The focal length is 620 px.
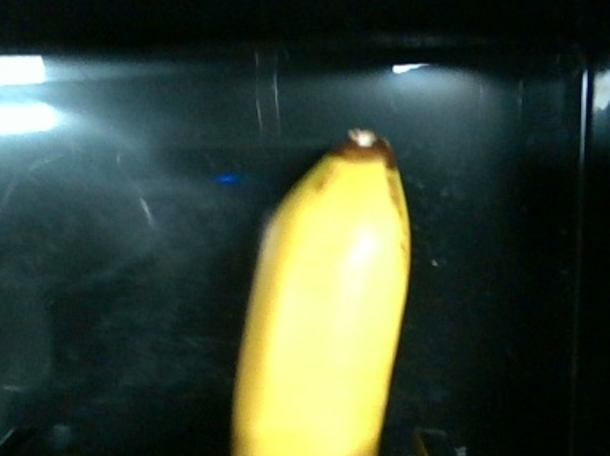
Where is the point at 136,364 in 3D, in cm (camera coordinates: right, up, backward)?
(-4.9, -3.9, -17.5)

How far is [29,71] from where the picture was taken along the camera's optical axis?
16.4 centimetres

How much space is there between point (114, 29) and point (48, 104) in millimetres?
31

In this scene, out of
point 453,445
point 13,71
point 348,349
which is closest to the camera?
point 348,349

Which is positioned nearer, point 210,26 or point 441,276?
point 210,26

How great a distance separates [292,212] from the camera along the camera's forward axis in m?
0.145

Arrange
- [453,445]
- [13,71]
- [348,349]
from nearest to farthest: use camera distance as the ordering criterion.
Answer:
[348,349]
[13,71]
[453,445]

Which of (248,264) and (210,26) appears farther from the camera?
(248,264)

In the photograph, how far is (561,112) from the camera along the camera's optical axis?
0.178 meters

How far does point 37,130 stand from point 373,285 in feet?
0.329

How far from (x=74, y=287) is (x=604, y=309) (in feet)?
0.488

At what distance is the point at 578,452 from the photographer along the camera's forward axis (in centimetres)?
18.8

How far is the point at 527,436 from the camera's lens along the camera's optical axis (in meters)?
0.187

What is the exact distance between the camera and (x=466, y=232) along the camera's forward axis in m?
0.178

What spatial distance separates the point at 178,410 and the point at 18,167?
0.082 m

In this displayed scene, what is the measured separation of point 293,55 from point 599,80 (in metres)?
0.084

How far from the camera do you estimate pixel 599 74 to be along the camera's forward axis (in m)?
0.174

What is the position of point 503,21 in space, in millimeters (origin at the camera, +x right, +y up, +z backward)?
(50, 52, -161)

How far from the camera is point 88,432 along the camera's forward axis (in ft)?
0.579

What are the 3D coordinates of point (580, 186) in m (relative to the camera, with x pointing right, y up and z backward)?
(0.078, 0.012, -0.181)

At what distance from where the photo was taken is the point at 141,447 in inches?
7.02

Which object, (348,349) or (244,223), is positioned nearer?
(348,349)

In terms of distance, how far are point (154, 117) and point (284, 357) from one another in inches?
2.95
